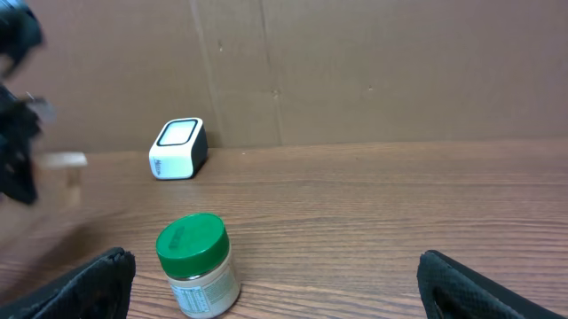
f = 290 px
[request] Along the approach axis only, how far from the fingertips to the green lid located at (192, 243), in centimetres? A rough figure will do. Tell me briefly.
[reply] About 13 cm, forward only.
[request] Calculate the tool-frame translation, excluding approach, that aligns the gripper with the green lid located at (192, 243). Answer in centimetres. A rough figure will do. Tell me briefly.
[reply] Move 8 cm to the left and 11 cm down.
